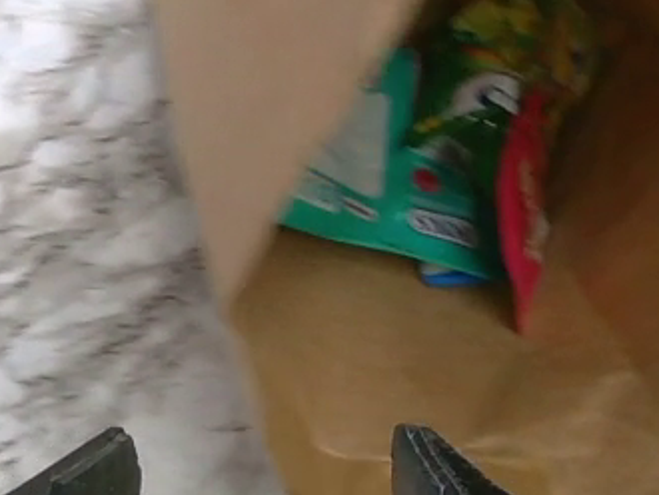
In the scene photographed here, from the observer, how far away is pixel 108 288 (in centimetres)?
35.1

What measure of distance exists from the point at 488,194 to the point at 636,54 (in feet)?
0.419

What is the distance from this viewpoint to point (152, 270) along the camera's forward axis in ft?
1.202

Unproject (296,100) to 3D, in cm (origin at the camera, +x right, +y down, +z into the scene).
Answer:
(-0.8, -3.4, 19.1)

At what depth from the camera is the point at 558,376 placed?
1.150ft

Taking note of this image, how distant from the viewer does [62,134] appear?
1.224 ft

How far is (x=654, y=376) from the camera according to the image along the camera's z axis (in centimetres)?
32.3

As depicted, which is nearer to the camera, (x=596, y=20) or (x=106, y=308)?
(x=106, y=308)

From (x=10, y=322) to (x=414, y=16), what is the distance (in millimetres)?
266

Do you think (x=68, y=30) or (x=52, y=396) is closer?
(x=52, y=396)

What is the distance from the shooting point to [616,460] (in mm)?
291

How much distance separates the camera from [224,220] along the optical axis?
0.206 m

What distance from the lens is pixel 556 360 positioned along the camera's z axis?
360 mm

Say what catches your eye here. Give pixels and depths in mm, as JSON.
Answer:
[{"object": "snacks", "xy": [398, 186], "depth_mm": 407}, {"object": "red packet", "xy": [528, 206], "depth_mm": 386}, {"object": "paper bag", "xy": [414, 376], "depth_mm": 355}]

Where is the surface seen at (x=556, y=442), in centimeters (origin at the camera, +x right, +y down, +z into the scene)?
(9.1, 7.8, 31.1)

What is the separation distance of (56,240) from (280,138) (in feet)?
0.632

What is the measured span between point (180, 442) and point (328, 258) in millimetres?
114
